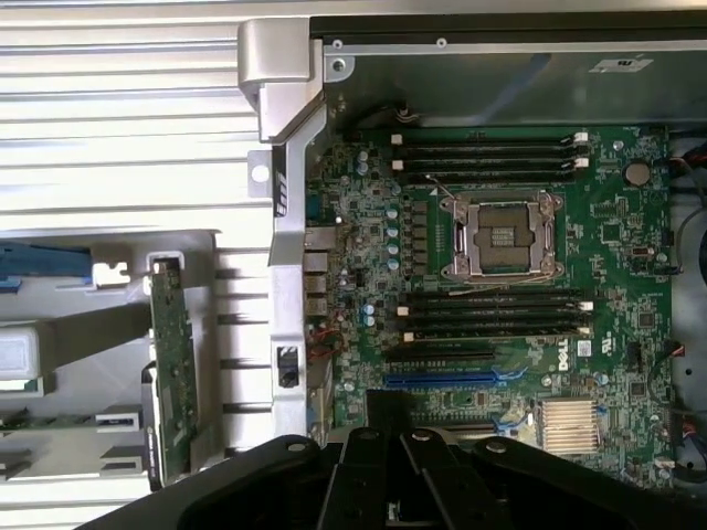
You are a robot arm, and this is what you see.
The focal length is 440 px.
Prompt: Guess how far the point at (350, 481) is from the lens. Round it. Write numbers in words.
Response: Nine centimetres.

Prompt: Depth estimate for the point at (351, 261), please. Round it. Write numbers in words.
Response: Thirty-six centimetres.

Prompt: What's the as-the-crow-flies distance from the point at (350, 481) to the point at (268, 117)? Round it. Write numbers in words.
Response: Seventeen centimetres.

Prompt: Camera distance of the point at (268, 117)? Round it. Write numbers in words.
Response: Twenty-one centimetres.

